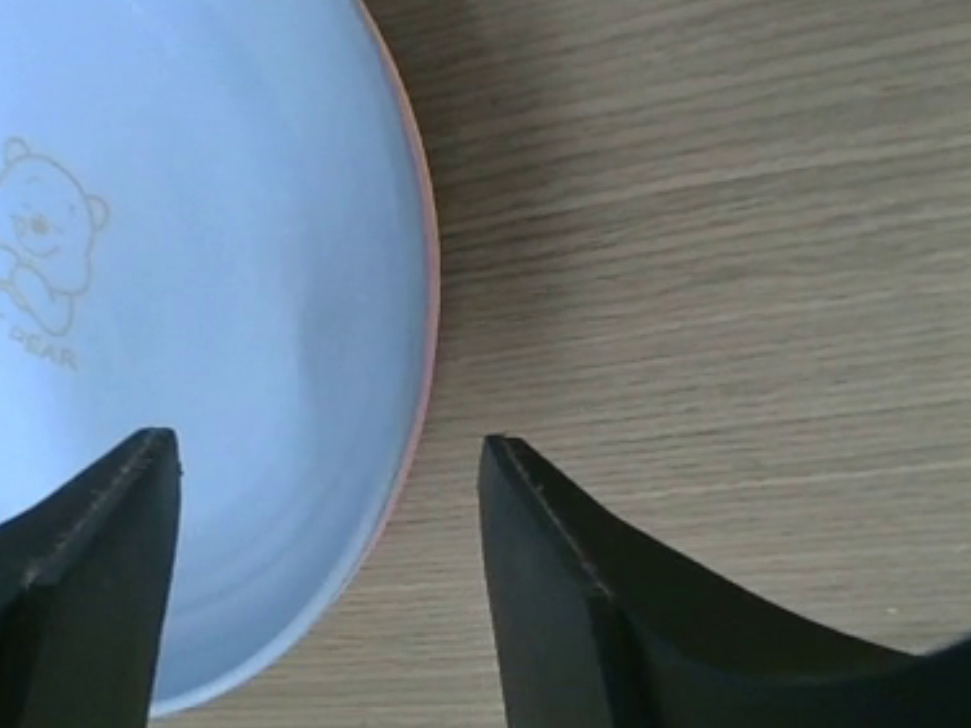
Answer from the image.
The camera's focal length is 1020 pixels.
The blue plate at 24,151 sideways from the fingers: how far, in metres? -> left: 0.069 m
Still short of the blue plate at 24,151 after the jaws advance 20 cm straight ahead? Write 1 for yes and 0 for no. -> 0
